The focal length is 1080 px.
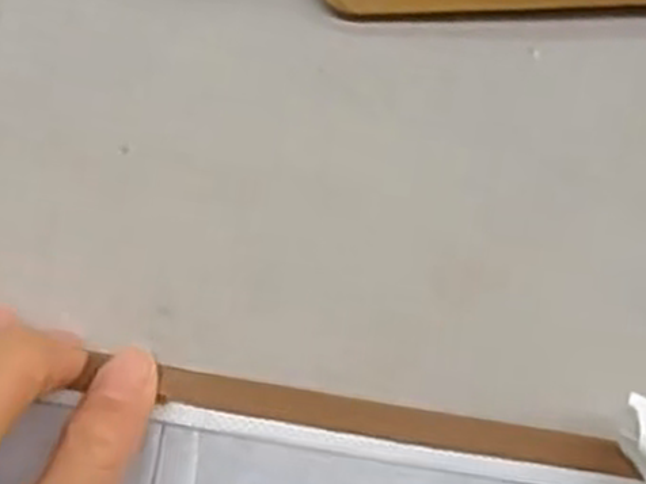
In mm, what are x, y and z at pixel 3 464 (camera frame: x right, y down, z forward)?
(-66, 46, 223)

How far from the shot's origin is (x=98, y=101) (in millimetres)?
244

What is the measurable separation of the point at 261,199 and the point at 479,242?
0.05 metres

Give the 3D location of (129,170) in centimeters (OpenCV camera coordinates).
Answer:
(-4.4, -1.6, 24.4)

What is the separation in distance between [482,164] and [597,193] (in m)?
0.03

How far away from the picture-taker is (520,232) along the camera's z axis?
0.25 metres

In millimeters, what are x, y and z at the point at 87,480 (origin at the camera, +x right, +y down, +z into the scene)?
(-47, 48, 217)

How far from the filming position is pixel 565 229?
0.26 meters

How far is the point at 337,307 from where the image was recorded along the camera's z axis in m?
0.25

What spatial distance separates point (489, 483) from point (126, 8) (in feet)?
0.45

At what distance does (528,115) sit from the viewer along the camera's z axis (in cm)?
25.5

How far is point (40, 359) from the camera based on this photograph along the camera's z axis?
21.1 cm

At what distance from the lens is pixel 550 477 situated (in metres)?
0.25

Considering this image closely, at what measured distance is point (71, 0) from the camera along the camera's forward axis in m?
0.24

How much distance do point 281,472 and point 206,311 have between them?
0.04 metres

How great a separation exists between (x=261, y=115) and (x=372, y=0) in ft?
0.12

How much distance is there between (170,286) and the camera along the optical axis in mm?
244

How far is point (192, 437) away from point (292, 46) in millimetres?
92
